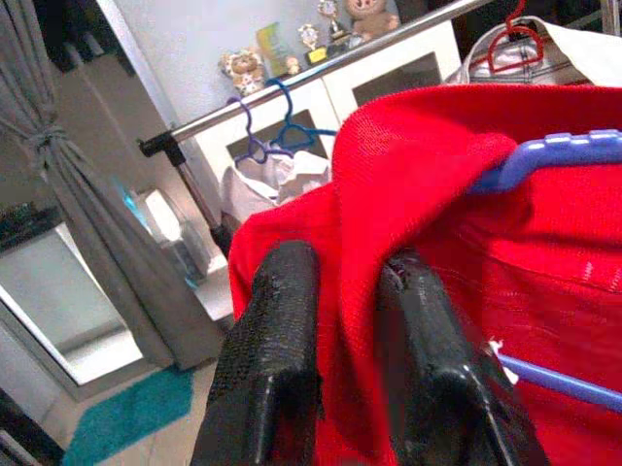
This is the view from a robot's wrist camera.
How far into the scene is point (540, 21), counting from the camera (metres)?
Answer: around 0.570 m
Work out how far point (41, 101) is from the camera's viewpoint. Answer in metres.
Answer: around 1.079 m
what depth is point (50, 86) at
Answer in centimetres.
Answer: around 108.3 cm
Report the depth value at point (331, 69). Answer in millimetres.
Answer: around 622 mm
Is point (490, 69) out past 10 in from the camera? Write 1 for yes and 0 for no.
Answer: 1
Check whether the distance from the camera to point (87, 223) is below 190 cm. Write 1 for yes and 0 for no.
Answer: 1
